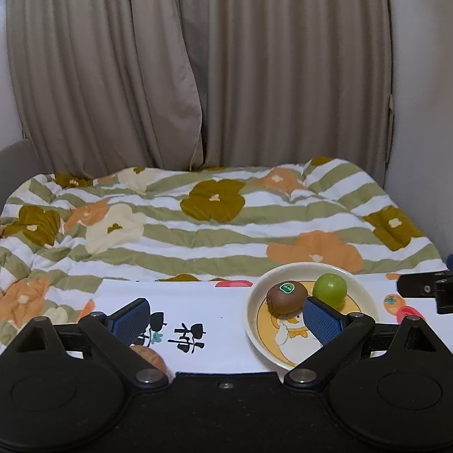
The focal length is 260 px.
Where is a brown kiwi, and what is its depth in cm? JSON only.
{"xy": [286, 296], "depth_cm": 34.4}
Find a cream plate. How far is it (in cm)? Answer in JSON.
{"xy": [365, 299], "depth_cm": 34.4}
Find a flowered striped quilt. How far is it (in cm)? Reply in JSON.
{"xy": [194, 223], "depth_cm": 92.2}
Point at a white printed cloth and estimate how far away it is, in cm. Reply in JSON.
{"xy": [194, 313], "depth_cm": 38.2}
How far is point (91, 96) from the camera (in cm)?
108.1
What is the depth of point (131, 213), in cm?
96.2
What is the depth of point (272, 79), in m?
1.076
